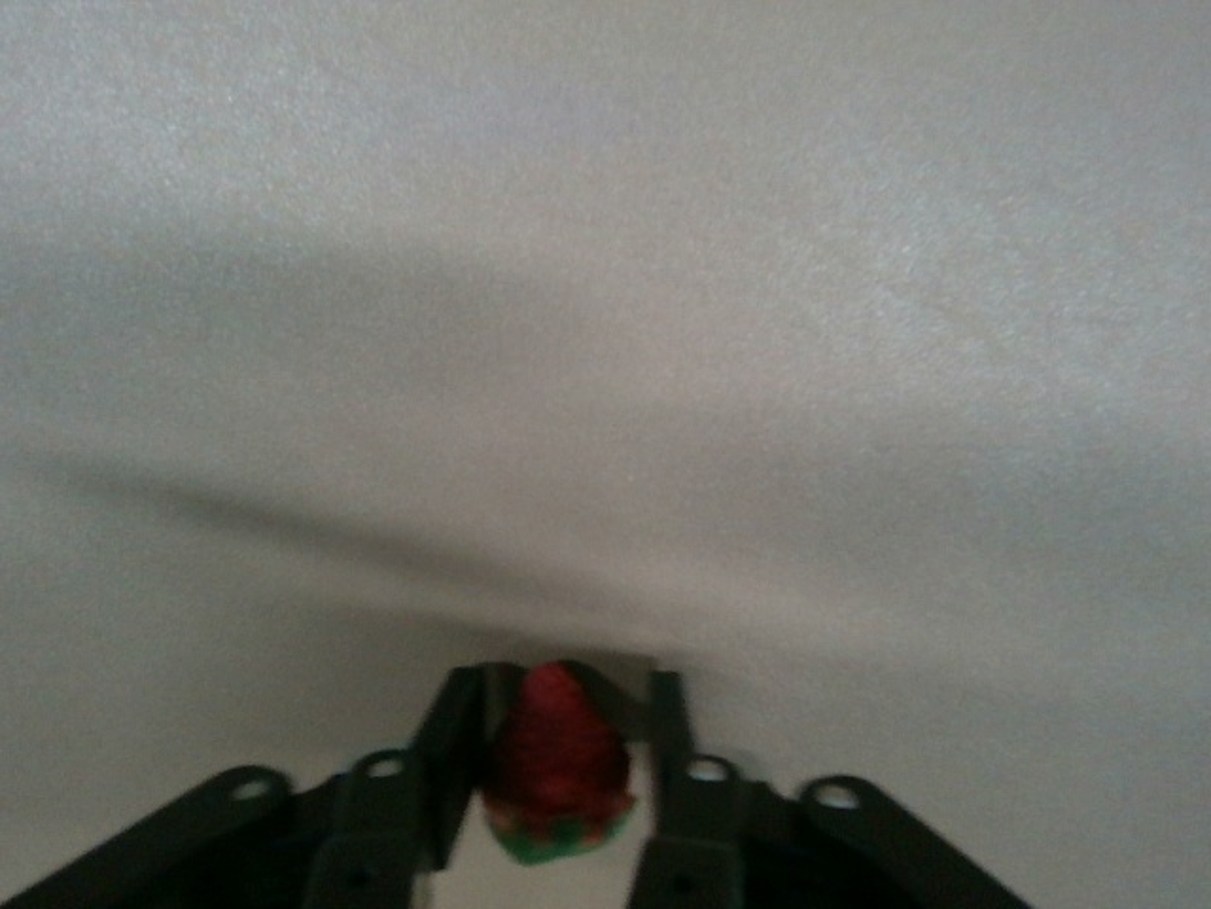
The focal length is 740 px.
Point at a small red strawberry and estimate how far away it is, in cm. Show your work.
Location: (557, 800)
Endpoints: (505, 719), (601, 841)
Size in the image = sqrt((601 - 505)^2 + (841 - 719)^2) = 155 px
True size ≈ 3.0 cm
Depth = focal length * true size / size in the image = 740 * 3.0 / 155 = 14.3 cm
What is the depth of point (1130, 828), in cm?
16.8
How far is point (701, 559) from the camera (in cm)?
15.2
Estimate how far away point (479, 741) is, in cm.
15.4
